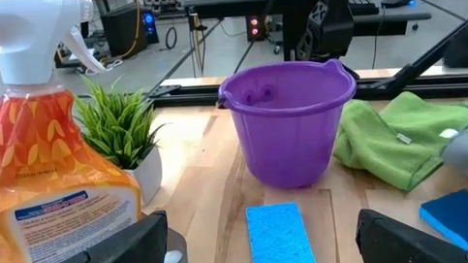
Is the sign of range_to(the orange spray bottle near (52, 199)) minus range_to(the blue sponge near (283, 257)) negative or positive? Negative
Would moving the orange spray bottle near (52, 199) rightward in the camera view bring it horizontally closer to the blue sponge? Yes
If you convert top-origin pixel y to y-up coordinates using y' = height - y, which has the smaller y', the potted plant or the blue sponge? The blue sponge
In the camera image, which way should you move to go from the blue sponge toward the potted plant, right or left? Left
Is the sign of range_to(the orange spray bottle near (52, 199)) minus range_to(the potted plant) positive or negative? Negative
In a y-up frame laid over the photo, is the y component of the offset vector from the blue sponge toward the potted plant positive or negative? Positive
